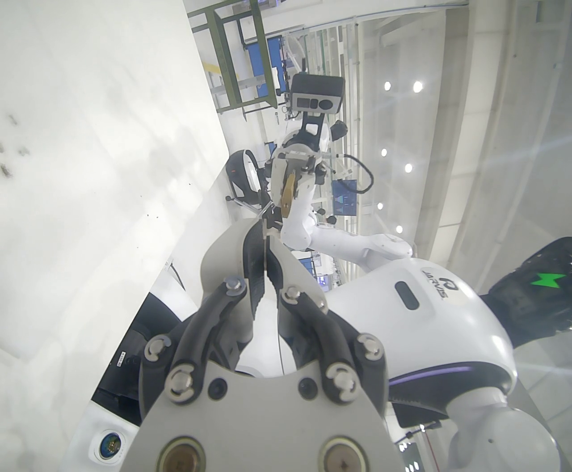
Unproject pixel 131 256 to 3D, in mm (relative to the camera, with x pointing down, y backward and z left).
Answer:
(24, -269, 179)

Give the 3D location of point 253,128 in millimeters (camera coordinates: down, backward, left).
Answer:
(-2225, -4282, 343)

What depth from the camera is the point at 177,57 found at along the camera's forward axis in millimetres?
464

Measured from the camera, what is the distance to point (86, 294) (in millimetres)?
203

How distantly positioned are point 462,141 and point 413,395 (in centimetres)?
491.3

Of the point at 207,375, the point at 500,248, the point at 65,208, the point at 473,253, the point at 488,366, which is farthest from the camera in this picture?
the point at 473,253

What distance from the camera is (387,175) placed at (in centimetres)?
520.9

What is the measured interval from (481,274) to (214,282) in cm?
587.7

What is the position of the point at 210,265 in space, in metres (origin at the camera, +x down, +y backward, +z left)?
(0.014, -0.108, 0.030)

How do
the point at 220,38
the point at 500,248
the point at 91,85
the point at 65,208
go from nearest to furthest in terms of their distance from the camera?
the point at 65,208 < the point at 91,85 < the point at 220,38 < the point at 500,248

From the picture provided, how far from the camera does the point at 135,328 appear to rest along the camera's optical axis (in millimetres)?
670

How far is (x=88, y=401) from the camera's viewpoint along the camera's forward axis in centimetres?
18.3

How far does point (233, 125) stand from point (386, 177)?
398.1 centimetres

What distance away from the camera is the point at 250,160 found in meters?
2.677

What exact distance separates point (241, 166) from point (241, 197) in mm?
462

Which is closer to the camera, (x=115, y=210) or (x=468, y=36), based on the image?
(x=115, y=210)

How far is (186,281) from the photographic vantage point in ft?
4.927

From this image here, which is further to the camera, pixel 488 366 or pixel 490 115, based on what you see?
pixel 490 115

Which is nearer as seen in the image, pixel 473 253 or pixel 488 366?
pixel 488 366

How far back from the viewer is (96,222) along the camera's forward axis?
226mm

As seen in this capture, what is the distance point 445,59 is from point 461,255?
3.839 meters

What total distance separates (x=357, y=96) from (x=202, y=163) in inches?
227.43

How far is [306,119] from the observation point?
0.326 m
